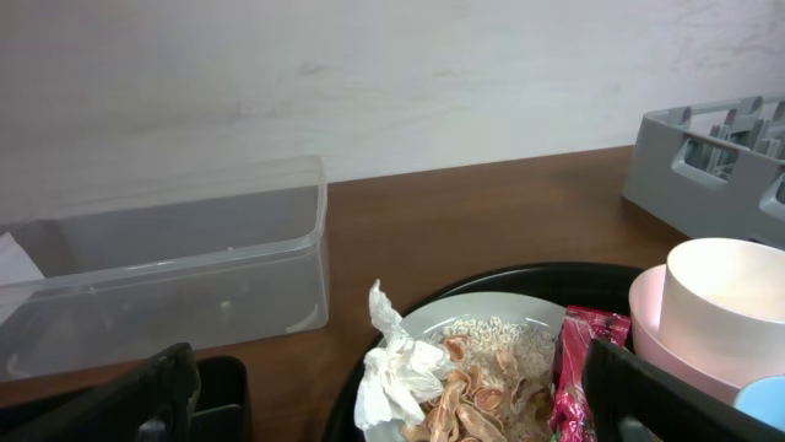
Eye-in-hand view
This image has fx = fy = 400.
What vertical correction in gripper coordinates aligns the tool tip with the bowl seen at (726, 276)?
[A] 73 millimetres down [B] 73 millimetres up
[A]
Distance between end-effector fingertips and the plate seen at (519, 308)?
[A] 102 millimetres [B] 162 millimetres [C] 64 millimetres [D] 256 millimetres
[D]
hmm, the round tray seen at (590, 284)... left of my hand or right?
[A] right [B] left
[A]
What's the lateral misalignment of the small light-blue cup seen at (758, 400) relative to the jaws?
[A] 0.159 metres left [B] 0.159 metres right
[B]
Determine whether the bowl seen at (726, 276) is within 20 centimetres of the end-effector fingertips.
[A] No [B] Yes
[A]
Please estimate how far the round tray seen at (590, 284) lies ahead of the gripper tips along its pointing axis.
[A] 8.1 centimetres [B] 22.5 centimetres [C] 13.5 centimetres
[B]
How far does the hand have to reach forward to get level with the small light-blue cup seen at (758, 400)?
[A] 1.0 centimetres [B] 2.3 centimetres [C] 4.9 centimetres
[C]
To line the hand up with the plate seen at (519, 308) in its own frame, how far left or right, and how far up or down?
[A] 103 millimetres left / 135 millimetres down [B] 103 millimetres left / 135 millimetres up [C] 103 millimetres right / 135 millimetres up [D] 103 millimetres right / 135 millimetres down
[D]
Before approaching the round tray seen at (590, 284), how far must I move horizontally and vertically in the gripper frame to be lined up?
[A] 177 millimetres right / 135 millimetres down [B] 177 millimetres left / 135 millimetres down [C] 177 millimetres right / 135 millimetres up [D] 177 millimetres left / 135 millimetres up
[A]
